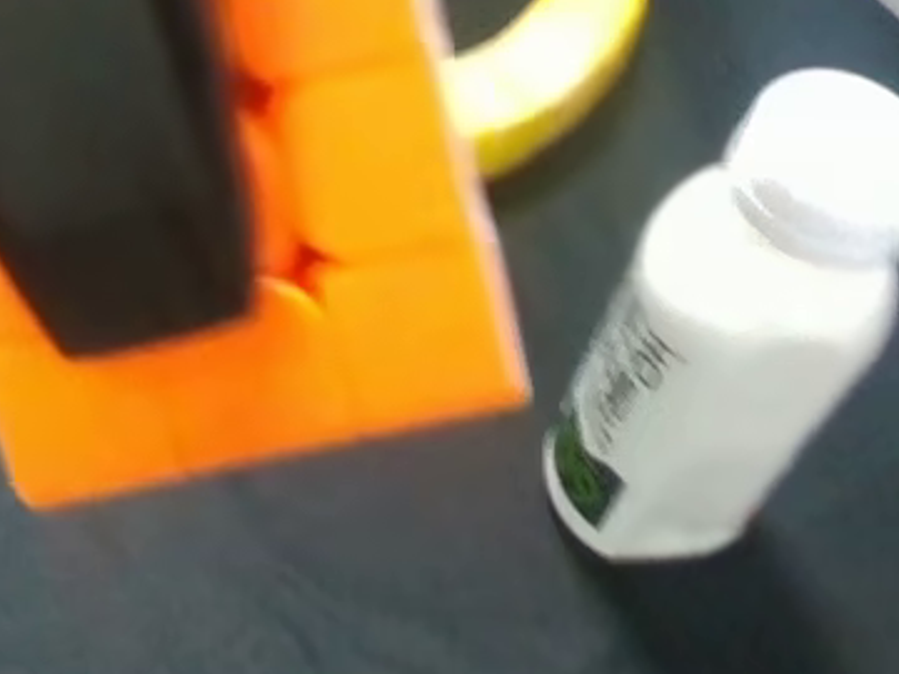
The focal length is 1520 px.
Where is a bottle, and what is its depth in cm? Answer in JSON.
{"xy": [737, 348], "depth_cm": 33.1}
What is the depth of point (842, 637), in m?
0.423
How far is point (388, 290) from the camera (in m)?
0.149
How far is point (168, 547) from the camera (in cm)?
40.3
